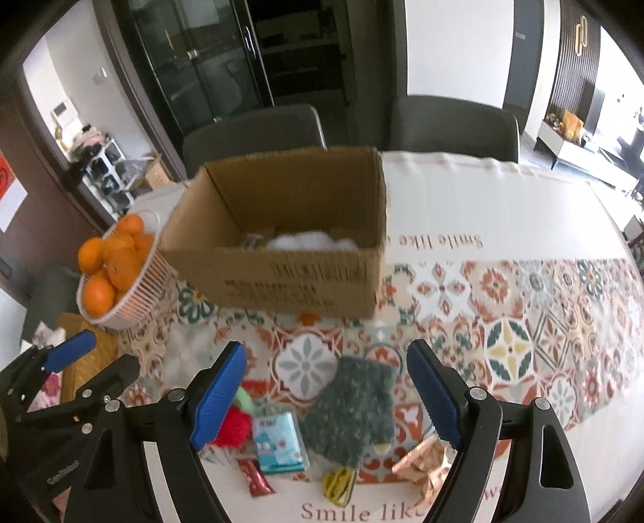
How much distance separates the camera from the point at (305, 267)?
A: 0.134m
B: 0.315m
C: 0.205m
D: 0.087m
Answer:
C
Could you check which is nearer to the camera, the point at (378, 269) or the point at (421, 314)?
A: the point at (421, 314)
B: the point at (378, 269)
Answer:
B
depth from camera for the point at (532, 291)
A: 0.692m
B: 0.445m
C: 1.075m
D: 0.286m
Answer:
D
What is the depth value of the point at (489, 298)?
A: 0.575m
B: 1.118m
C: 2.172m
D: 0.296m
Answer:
D
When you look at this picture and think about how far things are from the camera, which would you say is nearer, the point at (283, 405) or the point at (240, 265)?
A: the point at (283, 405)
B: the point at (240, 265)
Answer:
B
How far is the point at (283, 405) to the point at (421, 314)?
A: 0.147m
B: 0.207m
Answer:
B
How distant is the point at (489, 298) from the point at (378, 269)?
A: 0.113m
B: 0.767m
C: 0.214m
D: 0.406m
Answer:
C
